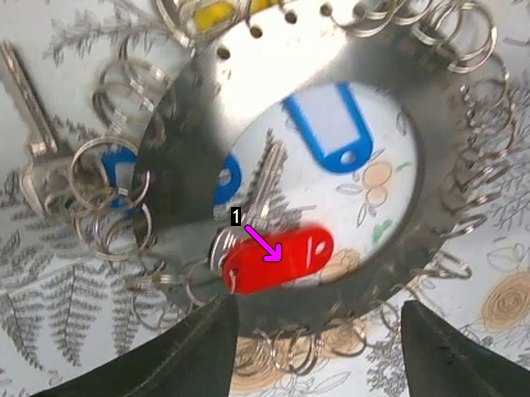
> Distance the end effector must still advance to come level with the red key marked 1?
0.039 metres
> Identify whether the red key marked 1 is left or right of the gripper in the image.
Left
